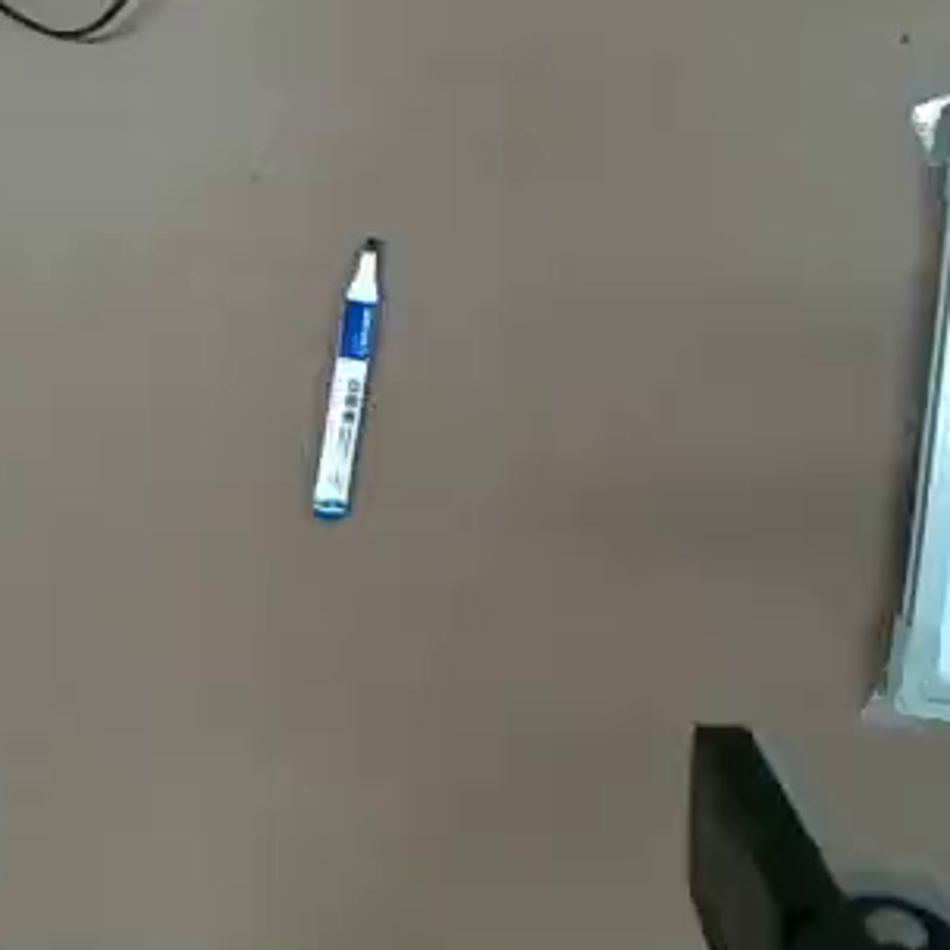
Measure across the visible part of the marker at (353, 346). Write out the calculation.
Physical size ≈ 13.2 cm
Edge pixels: (329, 517), (369, 244)
Apparent size = √((369 − 329)² + (517 − 244)²) = 276 px
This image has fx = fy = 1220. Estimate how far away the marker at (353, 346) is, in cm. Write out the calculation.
Depth = focal length × physical size / apparent size = 1220 × 13.2 / 276 = 58.3 cm
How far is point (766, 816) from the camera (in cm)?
11.5
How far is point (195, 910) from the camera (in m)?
0.623
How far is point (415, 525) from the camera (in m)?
0.597
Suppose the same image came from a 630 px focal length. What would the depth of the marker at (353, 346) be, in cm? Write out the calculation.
Depth = focal length × physical size / apparent size = 630 × 13.2 / 276 = 30.1 cm
